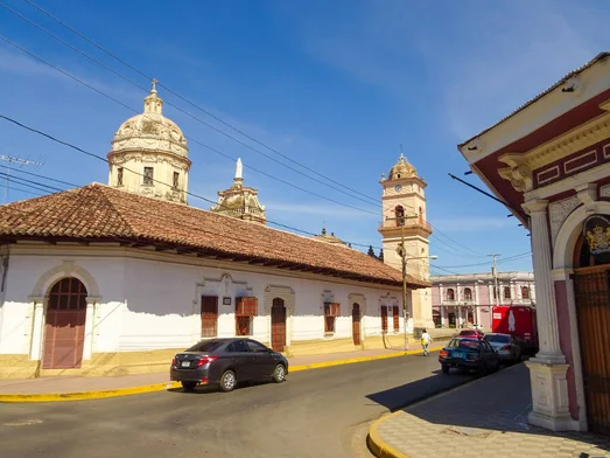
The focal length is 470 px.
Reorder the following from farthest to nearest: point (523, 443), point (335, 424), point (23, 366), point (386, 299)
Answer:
point (386, 299) → point (23, 366) → point (335, 424) → point (523, 443)

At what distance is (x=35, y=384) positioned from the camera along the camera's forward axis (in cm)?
1314

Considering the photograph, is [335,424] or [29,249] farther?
[29,249]

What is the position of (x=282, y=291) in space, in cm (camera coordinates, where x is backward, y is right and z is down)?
(-2247, -108, 301)

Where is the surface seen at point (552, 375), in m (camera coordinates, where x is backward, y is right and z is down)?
(-8.01, 4.21, 2.49)

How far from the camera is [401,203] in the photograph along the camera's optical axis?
149 ft

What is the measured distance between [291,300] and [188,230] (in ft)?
22.3

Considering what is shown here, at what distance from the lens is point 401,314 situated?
113 ft

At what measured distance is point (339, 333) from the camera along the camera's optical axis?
87.1ft

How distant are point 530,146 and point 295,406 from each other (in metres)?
7.47

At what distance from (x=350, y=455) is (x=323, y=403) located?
4181 mm

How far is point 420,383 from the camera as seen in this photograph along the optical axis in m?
14.8

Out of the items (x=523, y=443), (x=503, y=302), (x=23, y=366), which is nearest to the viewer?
(x=523, y=443)

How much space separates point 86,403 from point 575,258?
10915mm

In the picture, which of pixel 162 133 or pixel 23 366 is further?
pixel 162 133

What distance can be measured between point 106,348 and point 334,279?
13.9 metres

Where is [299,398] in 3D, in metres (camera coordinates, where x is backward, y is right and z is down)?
(-11.84, -0.15, 4.30)

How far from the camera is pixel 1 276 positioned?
15469 mm

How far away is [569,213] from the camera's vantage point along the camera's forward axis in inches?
317

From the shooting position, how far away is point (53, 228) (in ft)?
48.2

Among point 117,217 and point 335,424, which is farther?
point 117,217

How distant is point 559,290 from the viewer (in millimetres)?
8346

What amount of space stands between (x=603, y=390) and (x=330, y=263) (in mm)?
18698
